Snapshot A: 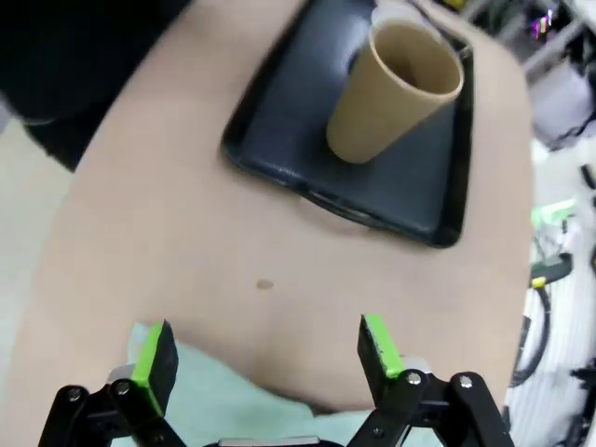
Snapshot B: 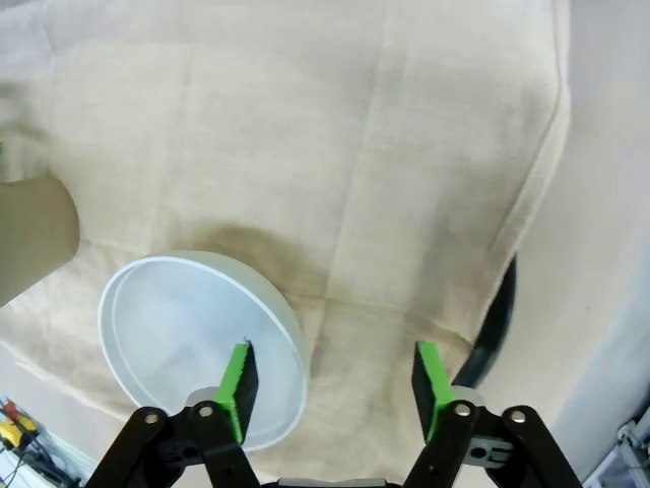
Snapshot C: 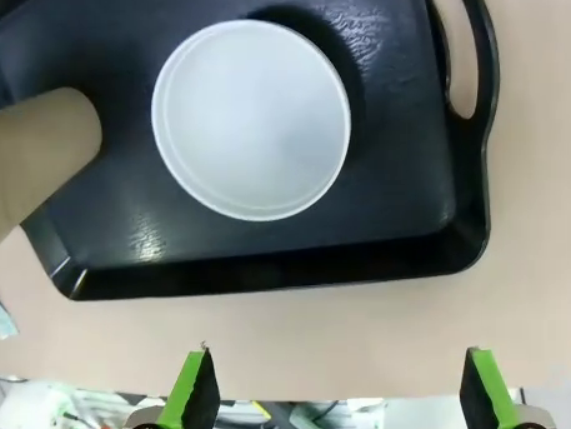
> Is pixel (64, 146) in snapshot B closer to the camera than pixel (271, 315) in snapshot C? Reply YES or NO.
YES
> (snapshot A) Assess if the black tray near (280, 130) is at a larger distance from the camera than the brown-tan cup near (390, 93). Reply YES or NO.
YES
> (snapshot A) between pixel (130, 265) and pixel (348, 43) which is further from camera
pixel (348, 43)
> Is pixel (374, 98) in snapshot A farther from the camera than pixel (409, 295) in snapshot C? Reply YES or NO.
NO
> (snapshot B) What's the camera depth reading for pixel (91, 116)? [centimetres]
18 cm
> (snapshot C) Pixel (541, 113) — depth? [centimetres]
25 cm
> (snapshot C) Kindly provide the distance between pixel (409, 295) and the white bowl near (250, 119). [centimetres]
18 cm
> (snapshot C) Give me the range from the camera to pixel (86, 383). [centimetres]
54 cm
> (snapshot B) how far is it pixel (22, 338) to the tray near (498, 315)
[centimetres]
38 cm
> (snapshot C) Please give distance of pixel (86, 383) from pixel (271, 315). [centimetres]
33 cm
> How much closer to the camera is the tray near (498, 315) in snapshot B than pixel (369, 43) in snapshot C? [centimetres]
10 cm
